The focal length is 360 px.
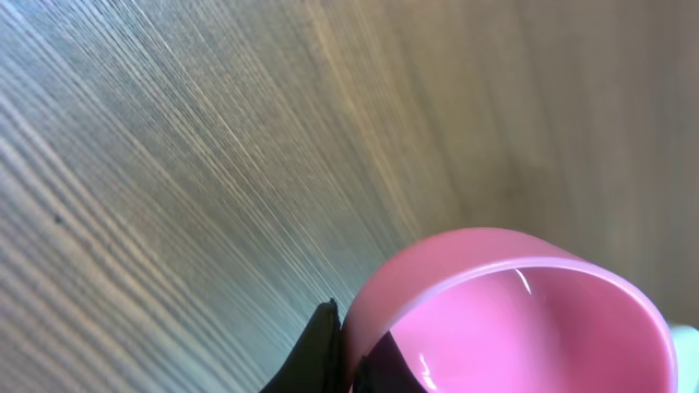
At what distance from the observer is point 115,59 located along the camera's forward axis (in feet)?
0.476

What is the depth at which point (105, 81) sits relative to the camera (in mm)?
146

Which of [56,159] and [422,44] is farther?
[422,44]

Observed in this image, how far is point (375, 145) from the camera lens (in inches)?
8.31

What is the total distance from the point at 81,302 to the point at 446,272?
0.571ft

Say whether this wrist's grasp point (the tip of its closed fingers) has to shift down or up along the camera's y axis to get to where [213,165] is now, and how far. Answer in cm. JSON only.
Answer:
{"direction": "up", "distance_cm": 4.9}

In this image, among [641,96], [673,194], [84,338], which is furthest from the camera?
[673,194]

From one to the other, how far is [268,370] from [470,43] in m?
0.241

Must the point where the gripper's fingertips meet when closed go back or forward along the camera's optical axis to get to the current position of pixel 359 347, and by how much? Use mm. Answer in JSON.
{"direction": "back", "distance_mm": 25}

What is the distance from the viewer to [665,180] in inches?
15.20

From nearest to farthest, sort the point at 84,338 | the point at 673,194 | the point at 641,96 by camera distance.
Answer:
the point at 84,338, the point at 641,96, the point at 673,194

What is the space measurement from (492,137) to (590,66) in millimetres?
113

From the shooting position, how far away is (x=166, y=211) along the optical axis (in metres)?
0.169

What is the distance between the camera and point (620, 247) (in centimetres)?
38.0

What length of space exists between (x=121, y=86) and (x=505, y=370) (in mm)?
177

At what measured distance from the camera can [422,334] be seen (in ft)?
0.330

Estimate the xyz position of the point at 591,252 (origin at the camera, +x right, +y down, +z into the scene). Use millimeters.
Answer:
(243, 56, 355)

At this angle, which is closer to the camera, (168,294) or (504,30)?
(168,294)

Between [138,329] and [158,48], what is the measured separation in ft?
0.445

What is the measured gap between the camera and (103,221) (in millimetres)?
158

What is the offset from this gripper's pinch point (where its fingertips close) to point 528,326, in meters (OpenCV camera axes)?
(0.051, 0.003, 0.003)

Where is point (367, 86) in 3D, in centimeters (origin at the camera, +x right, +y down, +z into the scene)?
(1.0, -6.2, 19.9)

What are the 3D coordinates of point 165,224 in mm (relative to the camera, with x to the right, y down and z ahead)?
(-89, 13, 170)

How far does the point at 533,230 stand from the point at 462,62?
162 millimetres

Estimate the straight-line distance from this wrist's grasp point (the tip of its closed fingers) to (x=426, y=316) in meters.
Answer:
0.022

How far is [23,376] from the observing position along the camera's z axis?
0.527 feet

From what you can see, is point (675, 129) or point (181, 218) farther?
point (675, 129)
